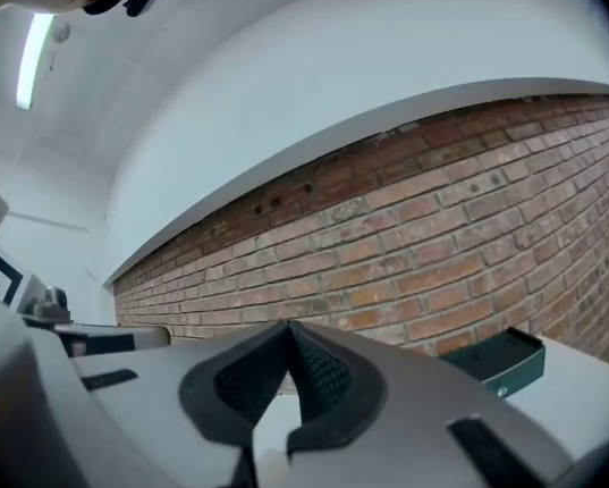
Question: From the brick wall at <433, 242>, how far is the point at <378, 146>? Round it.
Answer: About 13in

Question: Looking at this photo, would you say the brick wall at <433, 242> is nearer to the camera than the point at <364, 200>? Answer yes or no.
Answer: Yes

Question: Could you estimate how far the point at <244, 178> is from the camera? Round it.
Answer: About 19in

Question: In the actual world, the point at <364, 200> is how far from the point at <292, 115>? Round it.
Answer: About 13in

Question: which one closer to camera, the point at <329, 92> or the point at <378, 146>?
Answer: The point at <329, 92>

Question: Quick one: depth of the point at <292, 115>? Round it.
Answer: About 16in

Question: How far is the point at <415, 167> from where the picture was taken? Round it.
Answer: About 17in

